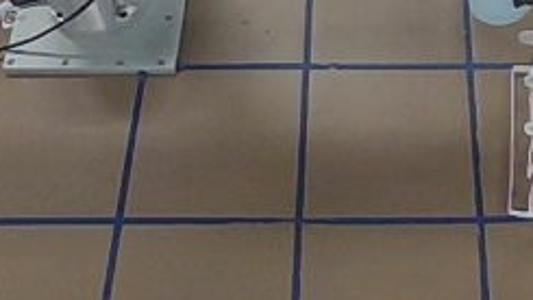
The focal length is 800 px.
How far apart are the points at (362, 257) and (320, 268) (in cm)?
5.5
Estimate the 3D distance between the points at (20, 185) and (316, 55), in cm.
44.5
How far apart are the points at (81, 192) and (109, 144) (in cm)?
7.7
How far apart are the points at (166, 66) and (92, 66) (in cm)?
10.8
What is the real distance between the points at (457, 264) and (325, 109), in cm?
29.1
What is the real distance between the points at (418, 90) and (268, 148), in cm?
23.0
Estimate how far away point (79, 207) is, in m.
1.073
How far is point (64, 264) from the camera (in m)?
1.036
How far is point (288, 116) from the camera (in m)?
1.142
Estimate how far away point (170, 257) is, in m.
1.039
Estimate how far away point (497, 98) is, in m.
1.152
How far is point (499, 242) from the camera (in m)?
1.049
